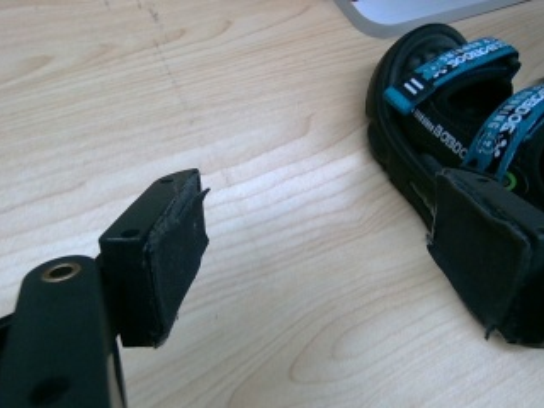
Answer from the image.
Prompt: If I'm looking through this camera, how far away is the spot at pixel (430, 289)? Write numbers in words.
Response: eighteen centimetres

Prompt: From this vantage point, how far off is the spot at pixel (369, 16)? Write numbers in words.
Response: twenty-six centimetres

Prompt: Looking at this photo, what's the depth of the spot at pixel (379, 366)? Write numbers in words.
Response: sixteen centimetres

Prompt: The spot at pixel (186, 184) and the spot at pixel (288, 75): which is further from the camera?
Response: the spot at pixel (288, 75)

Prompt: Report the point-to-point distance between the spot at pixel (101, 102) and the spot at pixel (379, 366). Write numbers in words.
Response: twenty centimetres

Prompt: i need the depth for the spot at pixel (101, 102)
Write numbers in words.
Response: twenty-two centimetres

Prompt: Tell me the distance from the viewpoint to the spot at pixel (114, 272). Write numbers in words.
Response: seven centimetres

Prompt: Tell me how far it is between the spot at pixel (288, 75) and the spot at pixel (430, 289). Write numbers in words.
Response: sixteen centimetres

